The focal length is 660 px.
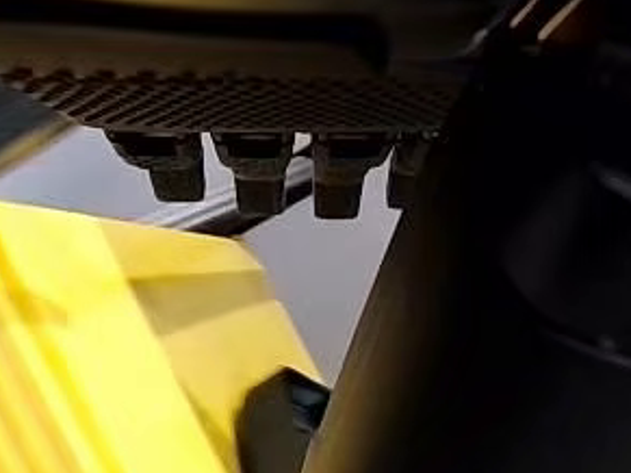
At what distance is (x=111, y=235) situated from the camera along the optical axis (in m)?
0.35

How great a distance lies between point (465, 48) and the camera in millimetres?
51

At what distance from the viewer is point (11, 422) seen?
22.1 centimetres

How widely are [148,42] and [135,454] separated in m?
0.23

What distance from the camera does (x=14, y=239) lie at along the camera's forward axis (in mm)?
255

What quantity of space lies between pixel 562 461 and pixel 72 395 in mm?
213

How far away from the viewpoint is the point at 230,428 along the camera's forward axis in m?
0.35

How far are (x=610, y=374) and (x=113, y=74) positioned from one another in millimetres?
47

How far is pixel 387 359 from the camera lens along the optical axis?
0.197 ft

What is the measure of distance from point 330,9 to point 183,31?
0.01 meters

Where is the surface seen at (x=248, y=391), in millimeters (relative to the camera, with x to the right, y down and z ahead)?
(-41, 95, 400)

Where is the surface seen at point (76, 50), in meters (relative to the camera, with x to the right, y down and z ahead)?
(-0.019, -0.015, 0.053)

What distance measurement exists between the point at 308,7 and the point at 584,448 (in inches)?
1.55

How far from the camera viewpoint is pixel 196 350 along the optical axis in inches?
14.53

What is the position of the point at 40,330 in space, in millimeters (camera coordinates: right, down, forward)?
(-99, 34, 235)

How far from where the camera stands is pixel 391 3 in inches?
1.84

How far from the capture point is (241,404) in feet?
1.26
